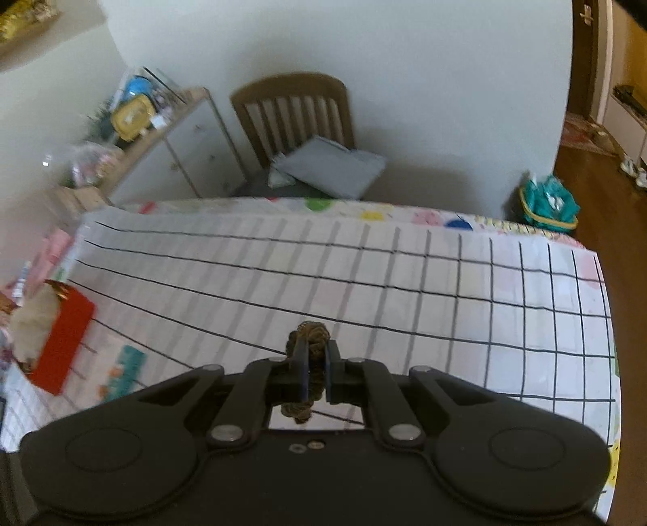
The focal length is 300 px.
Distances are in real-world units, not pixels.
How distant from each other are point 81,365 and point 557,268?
26.39 inches

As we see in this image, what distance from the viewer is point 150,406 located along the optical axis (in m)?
0.061

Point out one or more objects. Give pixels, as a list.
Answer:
- red box (61, 344)

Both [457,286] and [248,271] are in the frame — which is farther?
[248,271]

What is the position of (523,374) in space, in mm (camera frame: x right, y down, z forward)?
(189, 91, 219)

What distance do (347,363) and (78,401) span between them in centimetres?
45.2

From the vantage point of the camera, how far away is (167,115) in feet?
2.768

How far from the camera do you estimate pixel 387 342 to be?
0.277 meters

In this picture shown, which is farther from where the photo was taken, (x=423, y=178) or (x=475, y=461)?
(x=423, y=178)

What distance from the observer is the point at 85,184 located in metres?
0.667

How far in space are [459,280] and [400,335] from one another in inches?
3.51

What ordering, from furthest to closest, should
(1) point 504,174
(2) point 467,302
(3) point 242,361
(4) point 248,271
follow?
(1) point 504,174, (4) point 248,271, (3) point 242,361, (2) point 467,302

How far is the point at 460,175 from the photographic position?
1006 millimetres

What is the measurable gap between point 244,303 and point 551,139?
43.74 inches

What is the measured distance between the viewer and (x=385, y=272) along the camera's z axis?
32.2 cm

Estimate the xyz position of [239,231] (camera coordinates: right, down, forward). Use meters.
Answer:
(-0.111, -0.064, 0.420)

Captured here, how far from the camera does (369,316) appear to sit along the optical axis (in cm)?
29.8

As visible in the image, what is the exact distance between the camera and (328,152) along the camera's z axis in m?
0.861
